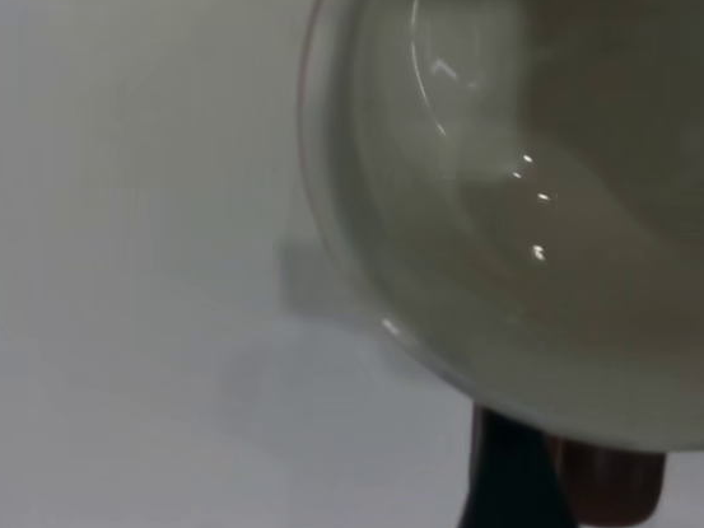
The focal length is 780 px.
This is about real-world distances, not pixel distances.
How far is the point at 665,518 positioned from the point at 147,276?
159 millimetres

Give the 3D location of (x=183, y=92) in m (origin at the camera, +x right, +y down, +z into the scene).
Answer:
(-0.041, -0.042, 0.193)

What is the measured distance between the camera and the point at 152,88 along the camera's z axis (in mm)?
195

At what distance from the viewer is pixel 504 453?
10.0 centimetres

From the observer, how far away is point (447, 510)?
23.1cm

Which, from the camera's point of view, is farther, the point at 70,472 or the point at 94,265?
the point at 70,472

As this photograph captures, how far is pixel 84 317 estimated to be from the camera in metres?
0.226

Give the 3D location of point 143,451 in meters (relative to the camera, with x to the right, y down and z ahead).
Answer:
(-0.064, 0.058, 0.242)

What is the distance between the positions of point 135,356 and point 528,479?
158 millimetres

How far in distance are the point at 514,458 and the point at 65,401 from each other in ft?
0.585

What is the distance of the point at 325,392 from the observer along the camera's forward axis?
22.2 cm

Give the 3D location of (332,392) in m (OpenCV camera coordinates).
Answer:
(-0.005, 0.037, 0.221)

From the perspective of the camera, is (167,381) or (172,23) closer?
(172,23)

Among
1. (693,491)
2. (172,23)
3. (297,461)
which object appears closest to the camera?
(172,23)

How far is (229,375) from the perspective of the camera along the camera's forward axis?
0.226 meters

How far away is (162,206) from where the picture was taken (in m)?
0.207

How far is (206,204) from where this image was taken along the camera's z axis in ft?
0.671

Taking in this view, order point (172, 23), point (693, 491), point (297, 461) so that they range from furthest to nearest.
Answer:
point (297, 461)
point (693, 491)
point (172, 23)

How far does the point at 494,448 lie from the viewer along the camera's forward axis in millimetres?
101

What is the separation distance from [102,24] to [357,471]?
140 mm

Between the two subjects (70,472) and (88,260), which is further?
(70,472)

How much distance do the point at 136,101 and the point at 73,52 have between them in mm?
19

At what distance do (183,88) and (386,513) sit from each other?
0.445 feet
